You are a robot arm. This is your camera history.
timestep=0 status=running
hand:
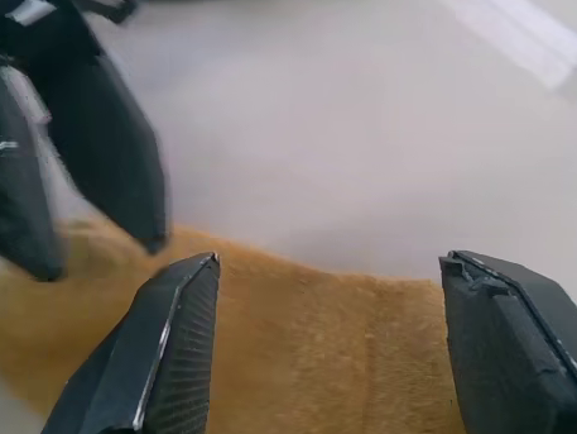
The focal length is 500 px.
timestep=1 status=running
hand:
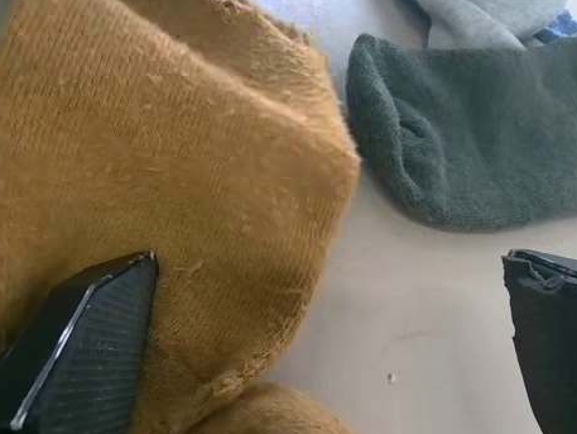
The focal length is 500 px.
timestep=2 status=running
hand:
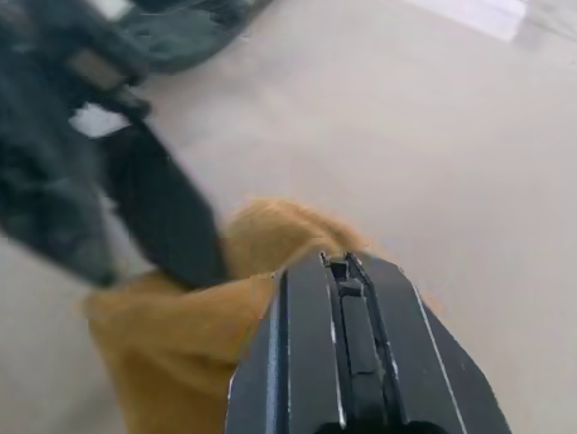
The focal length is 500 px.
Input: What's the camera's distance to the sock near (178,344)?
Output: 109 mm
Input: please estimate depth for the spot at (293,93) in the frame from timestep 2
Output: 254 mm
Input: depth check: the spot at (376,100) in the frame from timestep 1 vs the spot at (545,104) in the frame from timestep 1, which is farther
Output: the spot at (545,104) in the frame from timestep 1
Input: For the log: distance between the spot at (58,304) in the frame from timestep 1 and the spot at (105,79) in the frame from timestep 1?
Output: 42 mm
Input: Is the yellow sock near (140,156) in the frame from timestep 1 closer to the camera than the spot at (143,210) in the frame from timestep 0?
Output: yes
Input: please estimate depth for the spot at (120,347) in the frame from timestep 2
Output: 125 mm
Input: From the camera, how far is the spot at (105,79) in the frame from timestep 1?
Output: 90 mm
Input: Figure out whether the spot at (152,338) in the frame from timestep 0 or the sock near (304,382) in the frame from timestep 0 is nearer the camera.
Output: the spot at (152,338) in the frame from timestep 0
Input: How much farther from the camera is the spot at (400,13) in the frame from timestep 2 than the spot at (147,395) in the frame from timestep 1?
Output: 218 mm
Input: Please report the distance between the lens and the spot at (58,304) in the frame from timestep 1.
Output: 70 mm
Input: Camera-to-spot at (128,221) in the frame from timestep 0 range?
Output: 126 mm
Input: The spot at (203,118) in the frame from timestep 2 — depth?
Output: 241 mm
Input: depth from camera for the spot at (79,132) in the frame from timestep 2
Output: 123 mm
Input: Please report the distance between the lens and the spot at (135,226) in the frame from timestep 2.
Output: 162 mm
